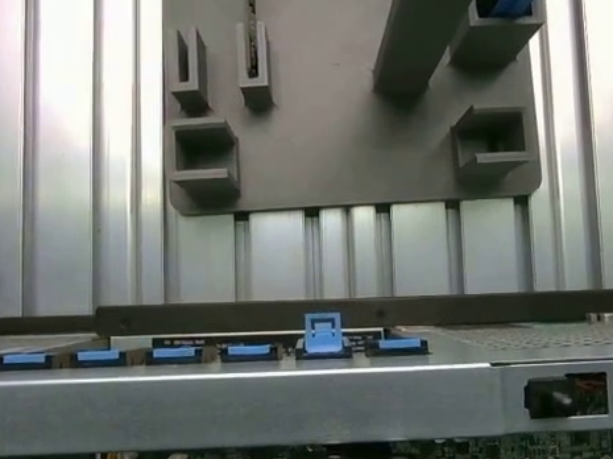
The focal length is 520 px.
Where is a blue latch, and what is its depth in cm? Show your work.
Pixel: (324, 336)
Edges: (305, 333), (342, 333)
Size in pixels = 342 - 305 = 37 px
Physical size ≈ 1.1 cm
Depth = focal length * physical size / size in pixels = 520 * 1.1 / 37 = 15.5 cm
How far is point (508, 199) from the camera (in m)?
0.298
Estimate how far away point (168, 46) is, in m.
0.274
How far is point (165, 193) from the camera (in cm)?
29.7
